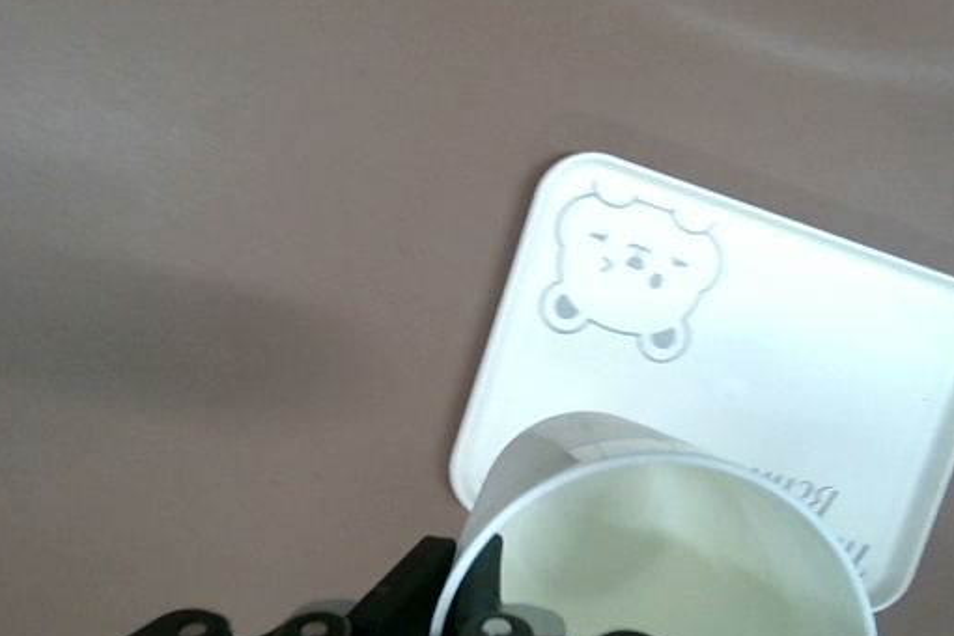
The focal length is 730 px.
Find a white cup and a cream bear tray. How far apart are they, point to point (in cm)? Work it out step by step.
White cup: at (631, 532), depth ≈ 20.6 cm
Cream bear tray: at (818, 360), depth ≈ 44.6 cm
Gap across the image ≈ 16.6 cm
Depth gap = 44.6 - 20.6 = 24.0 cm
Distance = √(gap across the image² + depth gap²) = √(16.6² + 24.0²) = 29.2 cm
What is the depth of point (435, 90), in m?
0.402
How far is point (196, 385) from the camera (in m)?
0.406
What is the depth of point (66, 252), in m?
0.389
